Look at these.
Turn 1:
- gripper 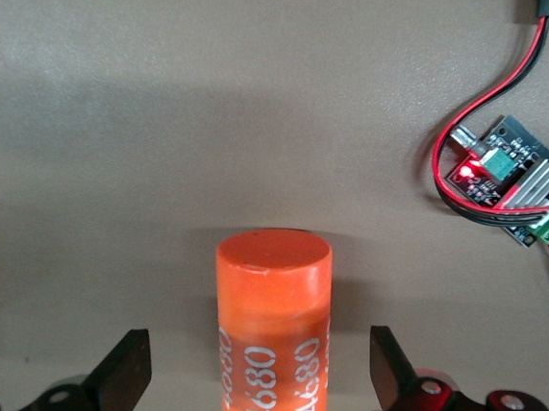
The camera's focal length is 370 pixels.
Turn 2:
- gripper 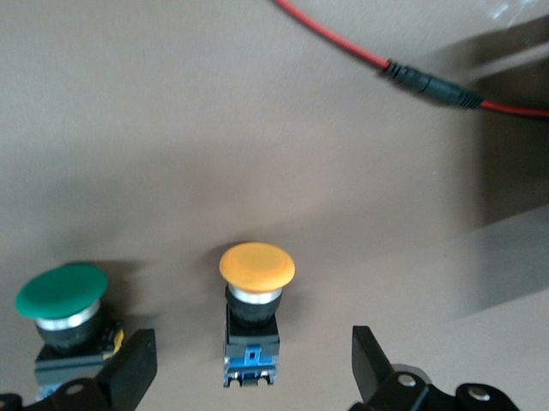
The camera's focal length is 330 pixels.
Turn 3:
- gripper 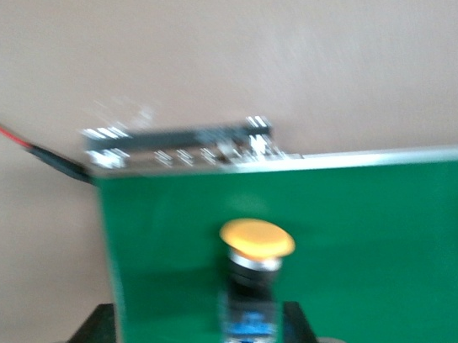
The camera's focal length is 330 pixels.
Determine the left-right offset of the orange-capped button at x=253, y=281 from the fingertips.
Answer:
right by 1.2 in
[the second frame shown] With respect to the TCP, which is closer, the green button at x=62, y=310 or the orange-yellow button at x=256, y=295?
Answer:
the orange-yellow button
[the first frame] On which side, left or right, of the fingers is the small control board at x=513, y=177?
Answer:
right
